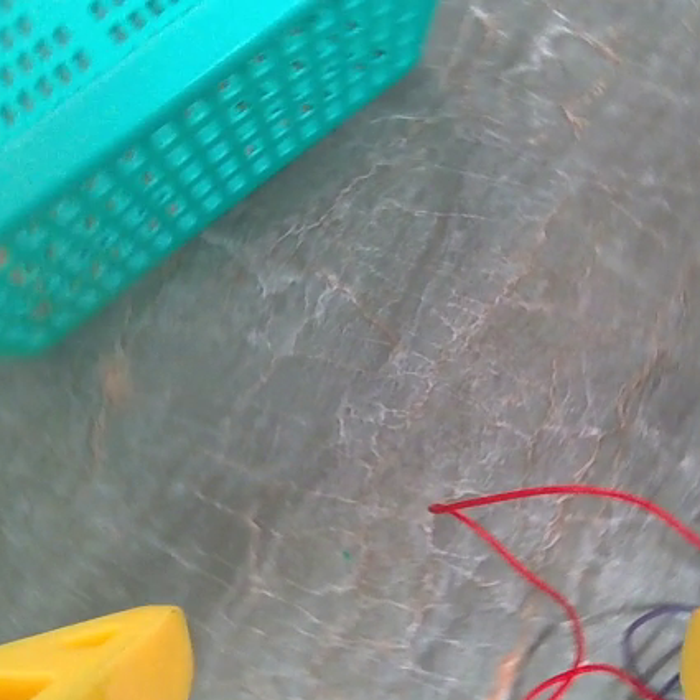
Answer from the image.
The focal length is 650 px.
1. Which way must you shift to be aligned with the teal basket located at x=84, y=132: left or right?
Left.
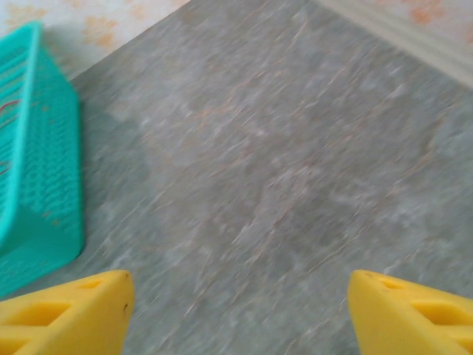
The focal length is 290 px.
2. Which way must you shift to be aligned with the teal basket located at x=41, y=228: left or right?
Left.
